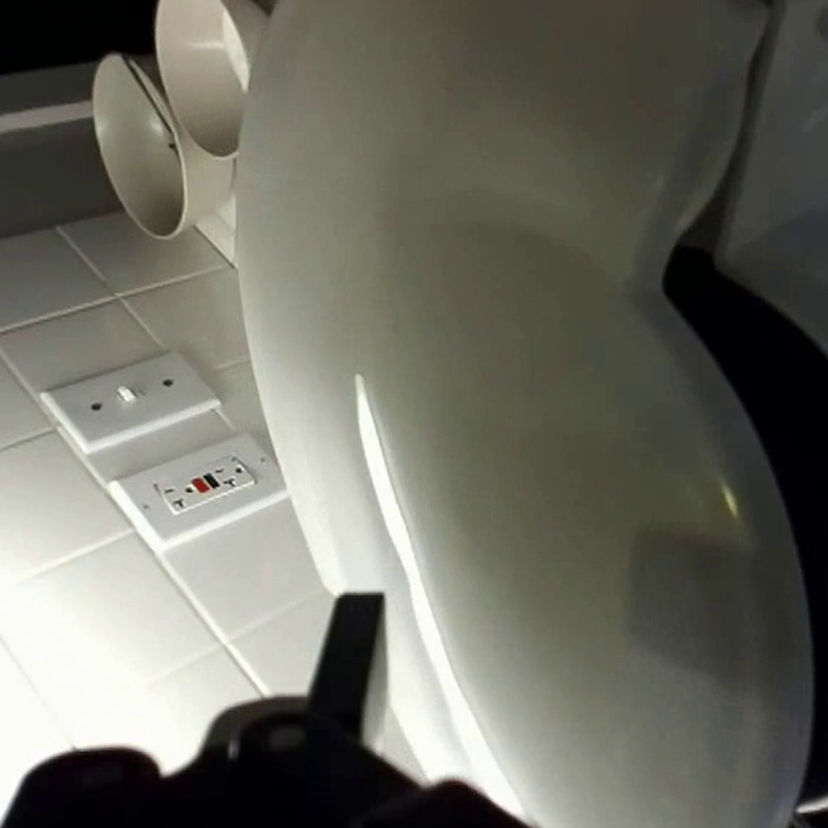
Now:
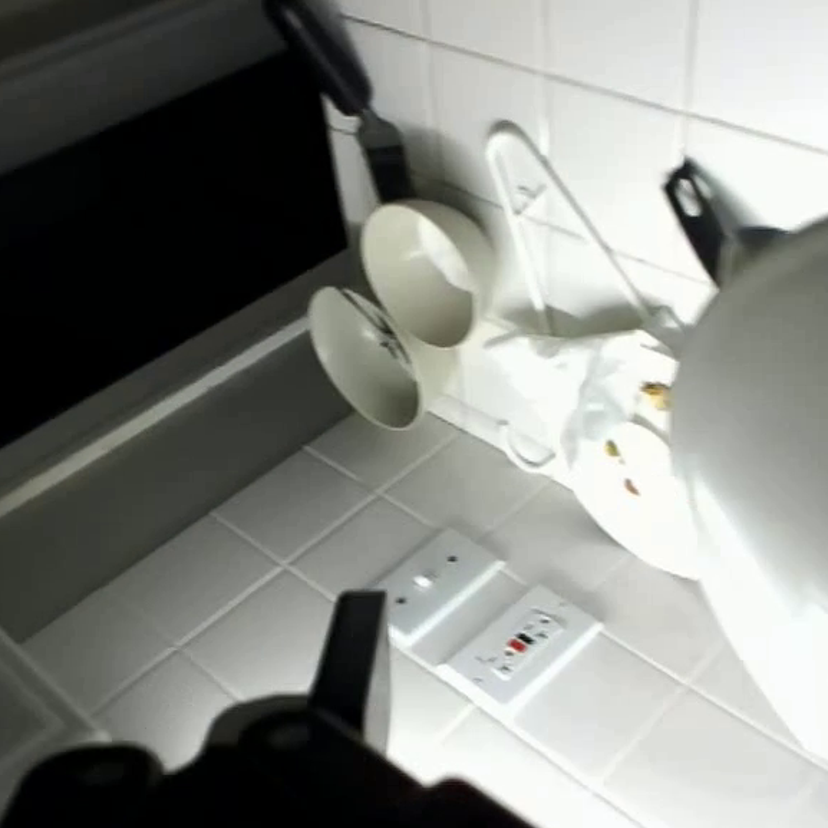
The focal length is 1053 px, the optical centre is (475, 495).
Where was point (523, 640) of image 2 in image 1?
[208, 482]
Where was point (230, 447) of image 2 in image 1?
out of view
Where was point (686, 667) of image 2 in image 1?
hidden
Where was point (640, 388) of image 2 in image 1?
hidden
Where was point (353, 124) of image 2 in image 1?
out of view
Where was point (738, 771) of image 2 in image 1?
hidden
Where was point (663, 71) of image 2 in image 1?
out of view
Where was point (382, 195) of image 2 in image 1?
out of view
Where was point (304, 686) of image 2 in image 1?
out of view
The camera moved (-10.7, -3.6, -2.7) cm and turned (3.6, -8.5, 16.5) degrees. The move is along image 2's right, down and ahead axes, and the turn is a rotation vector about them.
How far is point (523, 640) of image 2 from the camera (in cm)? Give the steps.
Match in image 1: (208, 482)
Lens distortion: small
With the camera's turn undone = (208, 482) rotated by (-3.6, 8.5, -16.5) degrees = (383, 600)
Shift in x = 383 - 523 = -140 px
Pixels from centre = 383 - 475 = -92 px
Depth = (focal length * move right - pixels from centre * move ahead) / shift = (1053 * (-10.7) - (-92) * (-2.7)) / (-140) = (-11267.1 - 248.4) / (-140) = -11515.5 / (-140) = 82.3 cm
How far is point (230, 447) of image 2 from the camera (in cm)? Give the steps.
Match in image 1: out of view, so can't triangulate
Depth ~ 101.4 cm
